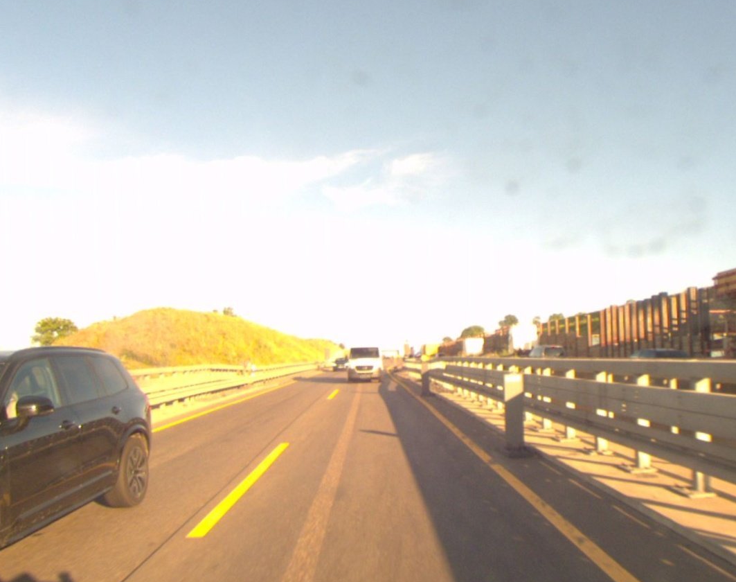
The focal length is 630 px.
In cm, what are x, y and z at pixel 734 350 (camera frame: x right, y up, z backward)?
(1941, -319, -3291)

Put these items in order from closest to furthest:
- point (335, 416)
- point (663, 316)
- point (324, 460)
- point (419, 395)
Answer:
point (324, 460)
point (335, 416)
point (419, 395)
point (663, 316)

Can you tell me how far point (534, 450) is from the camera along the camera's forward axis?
32.5ft

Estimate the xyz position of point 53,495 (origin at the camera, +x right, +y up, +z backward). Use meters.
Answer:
(-2.55, -1.67, -5.01)

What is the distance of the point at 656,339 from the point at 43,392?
42548 mm

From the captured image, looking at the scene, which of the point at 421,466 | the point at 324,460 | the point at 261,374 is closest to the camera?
the point at 421,466

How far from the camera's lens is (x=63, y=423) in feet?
18.1

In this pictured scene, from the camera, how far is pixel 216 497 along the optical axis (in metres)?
7.49

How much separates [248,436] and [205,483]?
5.08 metres

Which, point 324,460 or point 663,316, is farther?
point 663,316

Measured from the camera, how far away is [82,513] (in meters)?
5.45

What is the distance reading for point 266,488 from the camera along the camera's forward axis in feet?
26.2

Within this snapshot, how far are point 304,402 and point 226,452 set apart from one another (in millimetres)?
11004

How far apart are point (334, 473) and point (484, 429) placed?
5.28 meters

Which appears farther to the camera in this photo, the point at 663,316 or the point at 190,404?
the point at 663,316

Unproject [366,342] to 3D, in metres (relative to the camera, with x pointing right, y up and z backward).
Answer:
(-0.03, -3.11, -36.83)

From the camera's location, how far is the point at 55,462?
203 inches

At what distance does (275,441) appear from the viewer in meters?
12.4

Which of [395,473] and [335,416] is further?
[335,416]

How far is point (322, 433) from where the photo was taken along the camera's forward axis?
44.0 feet

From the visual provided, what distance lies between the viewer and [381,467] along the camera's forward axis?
909 centimetres

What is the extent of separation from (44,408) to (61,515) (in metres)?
1.61

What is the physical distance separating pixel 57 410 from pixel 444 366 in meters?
22.1
